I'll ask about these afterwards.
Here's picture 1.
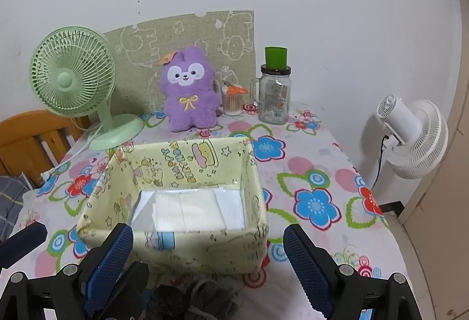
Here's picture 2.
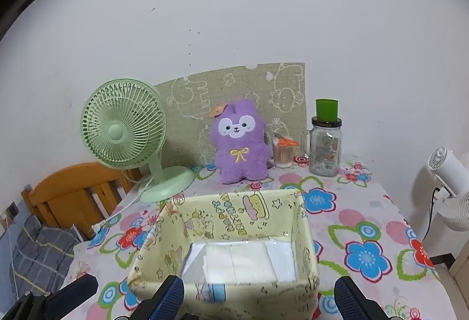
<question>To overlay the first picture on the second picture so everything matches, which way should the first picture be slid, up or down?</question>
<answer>down</answer>
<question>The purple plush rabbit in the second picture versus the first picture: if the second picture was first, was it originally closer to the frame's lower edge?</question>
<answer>yes</answer>
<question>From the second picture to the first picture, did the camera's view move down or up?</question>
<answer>down</answer>
